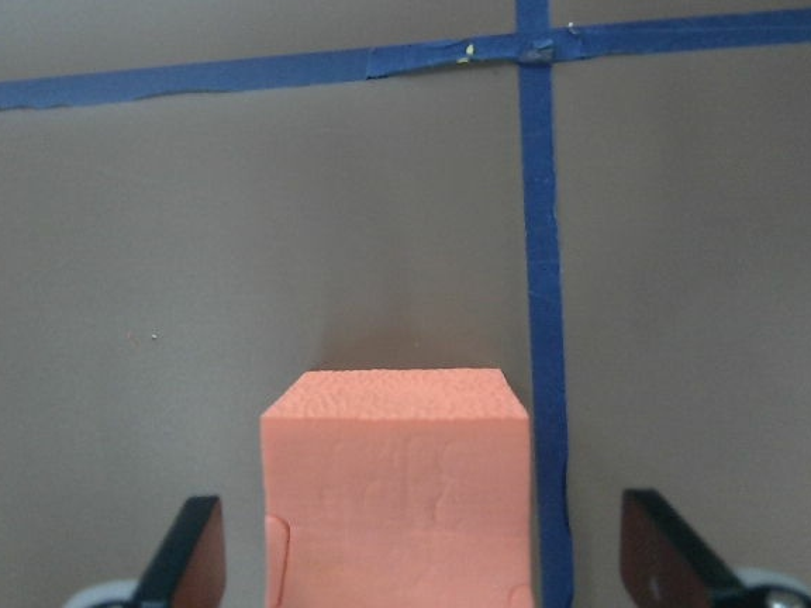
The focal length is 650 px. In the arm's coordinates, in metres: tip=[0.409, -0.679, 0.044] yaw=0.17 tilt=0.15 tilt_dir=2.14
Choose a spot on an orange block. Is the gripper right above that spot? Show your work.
Orange block: at (399, 470)
Spot straight below the gripper: (417, 507)
Error right in the picture ≈ -0.004 m
Error up in the picture ≈ 0.015 m
Picture right, in the arm's axes = (cos(yaw), sin(yaw)) = (cos(0.17), sin(0.17)) = (0.986, 0.169)
Picture up, in the arm's axes = (-sin(yaw), cos(yaw)) = (-0.169, 0.986)
Move = error right * picture right + error up * picture up = -0.004 * (0.986, 0.169) + 0.015 * (-0.169, 0.986) = (-0.006, 0.014) m
New position = tip + move = (0.409, -0.679) + (-0.006, 0.014) = (0.403, -0.665) m
Distance to move = sqrt((-0.006)^2 + 0.014^2) = 0.015 m
Lined up (within 0.02 m)? 0.015 < 0.02, so yes
